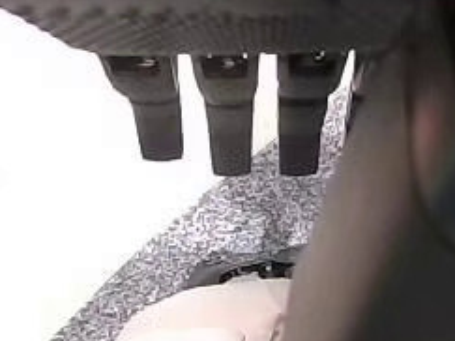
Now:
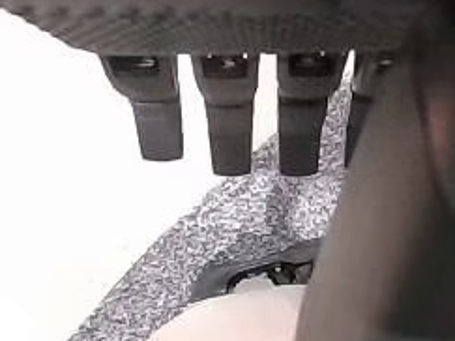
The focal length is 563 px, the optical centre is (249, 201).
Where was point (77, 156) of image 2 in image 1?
[80, 153]
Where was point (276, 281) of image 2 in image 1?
[265, 277]
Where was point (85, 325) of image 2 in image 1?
[76, 317]
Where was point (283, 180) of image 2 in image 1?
[278, 185]
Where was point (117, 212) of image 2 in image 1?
[114, 209]
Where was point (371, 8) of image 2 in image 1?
on the gripper
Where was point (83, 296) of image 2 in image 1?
[76, 290]
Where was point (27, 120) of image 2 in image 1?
[33, 117]
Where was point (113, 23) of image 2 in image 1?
on the gripper
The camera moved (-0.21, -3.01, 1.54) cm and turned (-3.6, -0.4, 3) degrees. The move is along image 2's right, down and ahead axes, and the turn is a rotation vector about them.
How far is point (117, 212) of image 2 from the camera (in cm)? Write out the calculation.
Match in image 1: (114, 209)
Lens distortion: small
With the camera's turn undone = (114, 209) rotated by (3.6, 0.4, -3) degrees = (118, 181)
Disparity in y = 181 - 212 = -31 px
Pixels from centre = 181 - 201 = -20 px
Depth = (focal length × move down - pixels from centre × move ahead) / disparity = (563 × (-3.01) - (-20) × 1.54) / (-31) = (-1694.63 - (-30.8)) / (-31) = -1663.83 / (-31) = 53.7 cm
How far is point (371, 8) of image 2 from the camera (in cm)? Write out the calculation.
Match in image 1: it moves with the camera, so can't triangulate
Depth ≈ 6.5 cm
